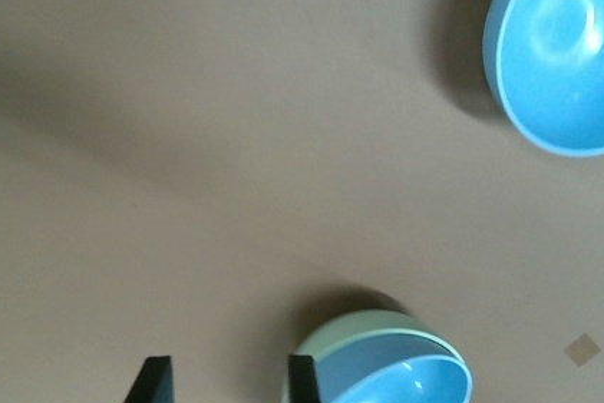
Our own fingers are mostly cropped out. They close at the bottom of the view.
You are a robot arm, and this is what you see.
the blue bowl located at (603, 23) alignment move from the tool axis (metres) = right by 0.213 and up by 0.139
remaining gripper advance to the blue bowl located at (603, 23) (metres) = 0.181
